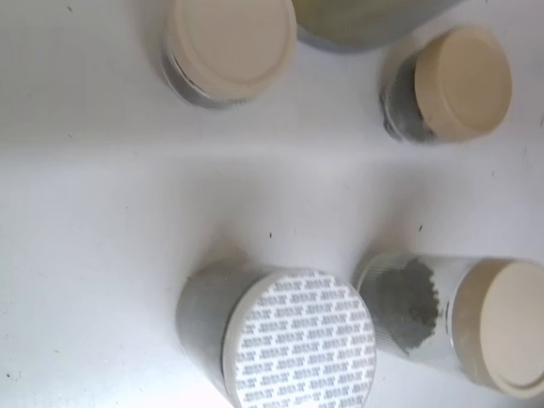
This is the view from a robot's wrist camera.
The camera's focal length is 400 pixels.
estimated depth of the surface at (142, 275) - 0.283 m
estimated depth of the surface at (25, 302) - 0.249 m
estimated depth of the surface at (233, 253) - 0.314 m
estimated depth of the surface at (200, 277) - 0.287 m
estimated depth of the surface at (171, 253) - 0.293 m
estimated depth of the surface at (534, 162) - 0.474 m
